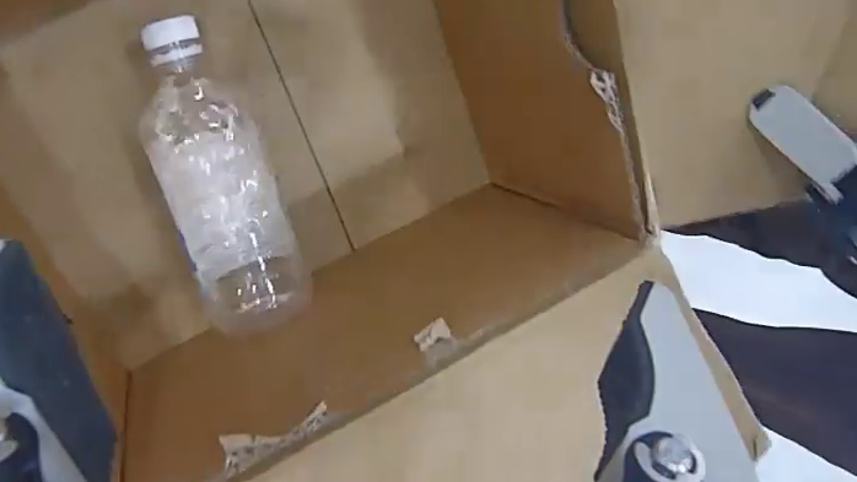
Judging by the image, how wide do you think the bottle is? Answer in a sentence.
The bottle measures 0.061 meters across.

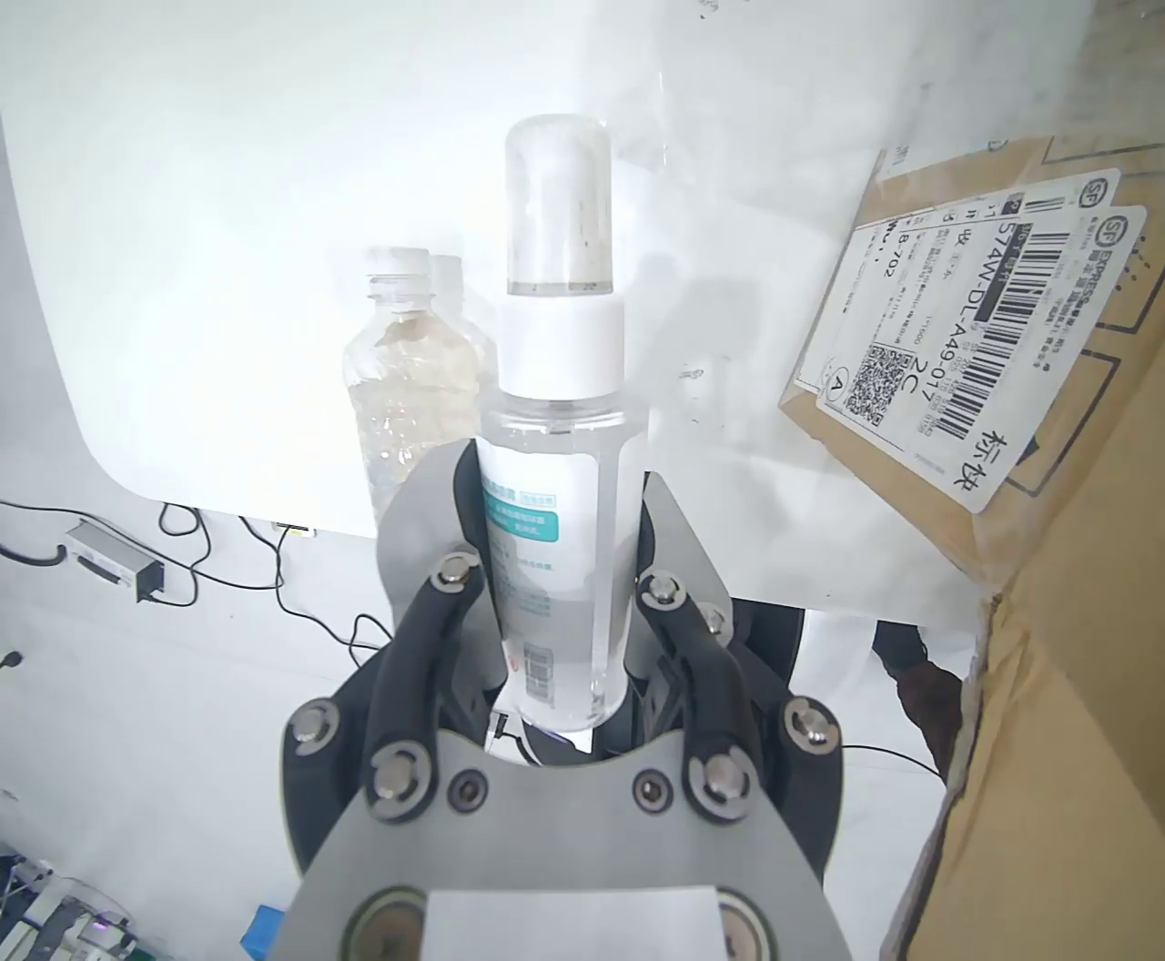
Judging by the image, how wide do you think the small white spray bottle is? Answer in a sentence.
The small white spray bottle measures 0.036 meters across.

